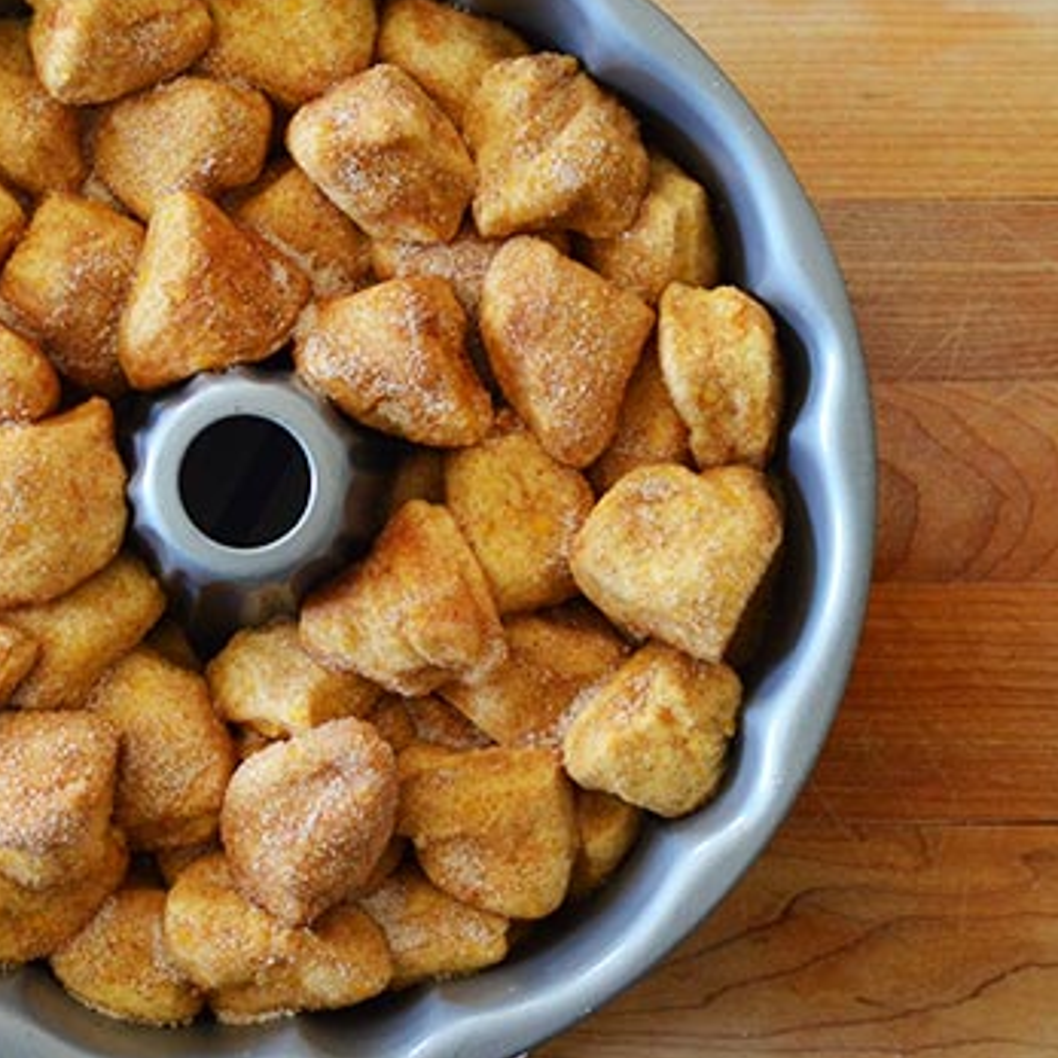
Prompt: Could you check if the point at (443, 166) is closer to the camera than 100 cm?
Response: yep

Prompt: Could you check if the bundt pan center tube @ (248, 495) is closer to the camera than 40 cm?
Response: nope

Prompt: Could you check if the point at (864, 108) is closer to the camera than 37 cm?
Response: nope

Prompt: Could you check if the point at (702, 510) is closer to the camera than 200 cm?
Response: yep

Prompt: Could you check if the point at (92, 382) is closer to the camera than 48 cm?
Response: nope

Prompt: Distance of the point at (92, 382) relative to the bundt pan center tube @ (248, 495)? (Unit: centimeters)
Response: about 4.8 cm

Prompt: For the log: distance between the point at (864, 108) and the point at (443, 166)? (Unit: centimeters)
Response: about 14.6 cm

